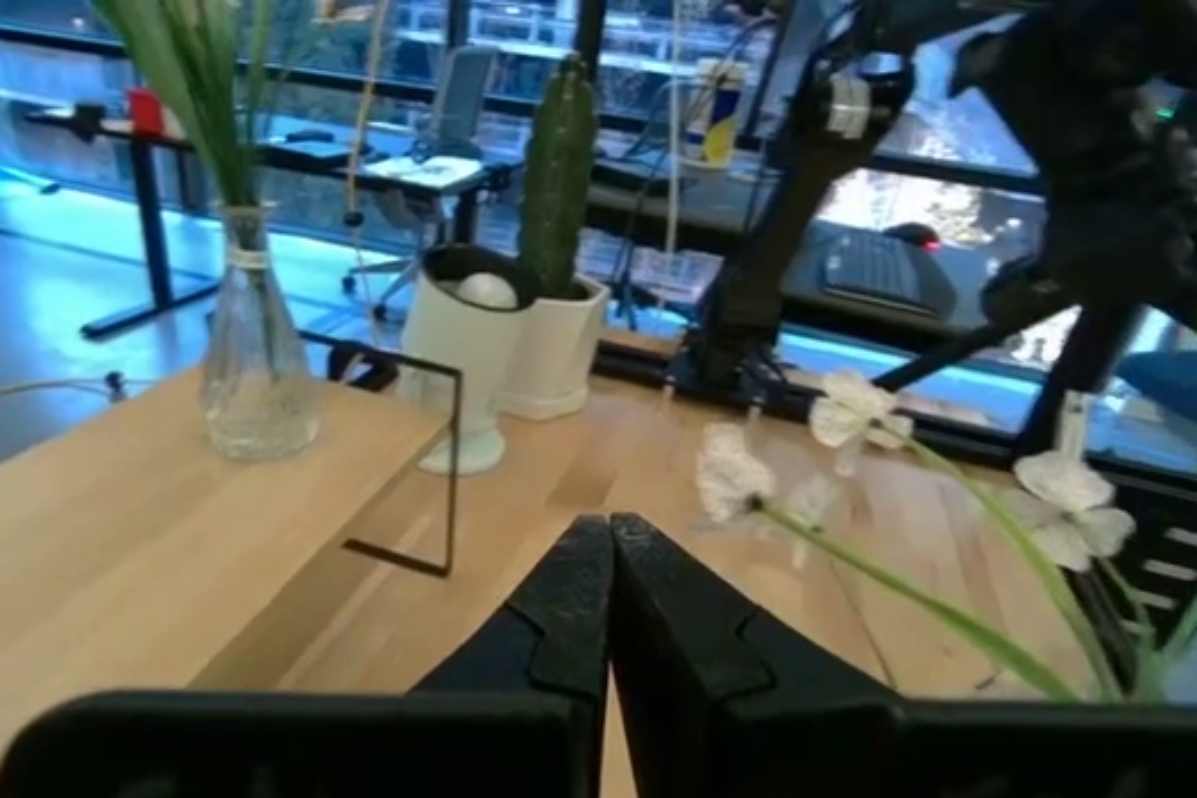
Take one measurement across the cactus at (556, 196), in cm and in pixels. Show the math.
Physical size ≈ 23.3 cm
Edges: (548, 295), (568, 58)
Apparent size = √((568 − 548)² + (295 − 58)²) = 238 px
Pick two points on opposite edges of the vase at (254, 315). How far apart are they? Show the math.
Physical size ≈ 14.5 cm
Edges: (248, 206), (263, 457)
Apparent size = √((263 − 248)² + (457 − 206)²) = 251 px
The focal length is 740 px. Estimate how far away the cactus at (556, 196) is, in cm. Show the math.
Depth = focal length × physical size / apparent size = 740 × 23.3 / 238 = 72.4 cm
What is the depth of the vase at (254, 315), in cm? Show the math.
Depth = focal length × physical size / apparent size = 740 × 14.5 / 251 = 42.7 cm
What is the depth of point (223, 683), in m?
0.314
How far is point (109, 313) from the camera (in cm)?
312.5
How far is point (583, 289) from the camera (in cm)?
85.2
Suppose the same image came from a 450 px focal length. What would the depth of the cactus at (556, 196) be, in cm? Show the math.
Depth = focal length × physical size / apparent size = 450 × 23.3 / 238 = 44.1 cm
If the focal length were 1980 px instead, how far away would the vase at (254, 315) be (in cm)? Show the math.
Depth = focal length × physical size / apparent size = 1980 × 14.5 / 251 = 114.4 cm
